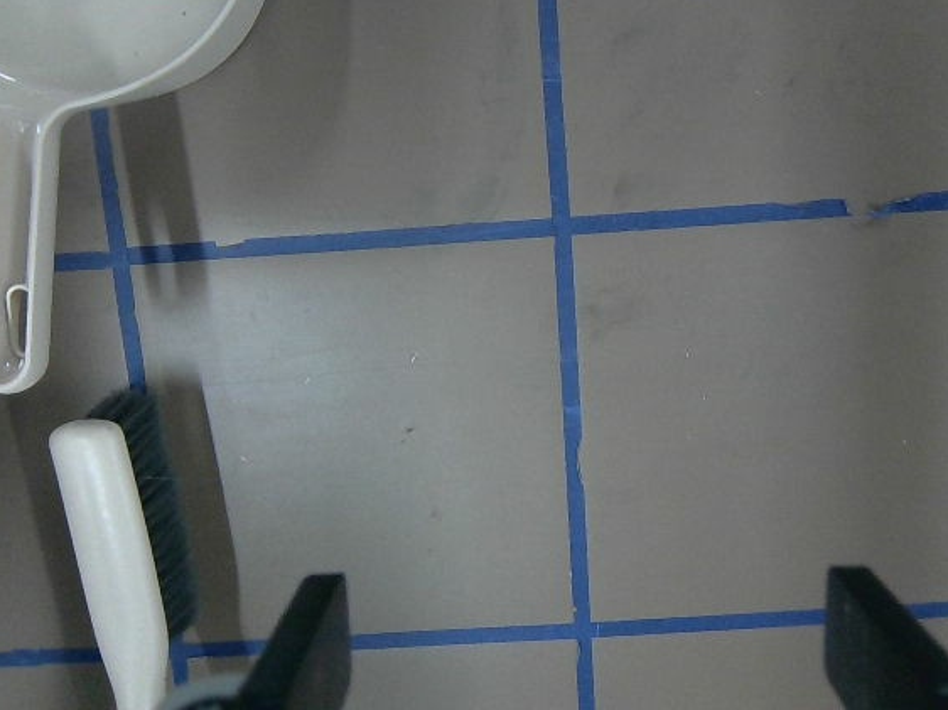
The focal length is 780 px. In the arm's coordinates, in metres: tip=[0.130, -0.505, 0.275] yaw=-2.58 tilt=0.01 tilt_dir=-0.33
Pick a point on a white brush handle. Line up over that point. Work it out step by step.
White brush handle: at (93, 466)
Where the gripper would land: (555, 362)
Offset right in the picture ≈ -0.236 m
Offset up in the picture ≈ -0.038 m
Picture right, in the arm's axes = (cos(yaw), sin(yaw)) = (cos(-2.58), sin(-2.58)) = (-0.846, -0.533)
Picture up, in the arm's axes = (-sin(yaw), cos(yaw)) = (0.533, -0.846)
Move = offset right * picture right + offset up * picture up = -0.236 * (-0.846, -0.533) + (-0.038) * (0.533, -0.846) = (0.179, 0.158) m
Target = tip + move = (0.130, -0.505) + (0.179, 0.158) = (0.309, -0.347) m
Length of the move = sqrt(0.179^2 + 0.158^2) = 0.239 m
Lined up to begin with (within 0.02 m)? 0.239 >= 0.02, so no
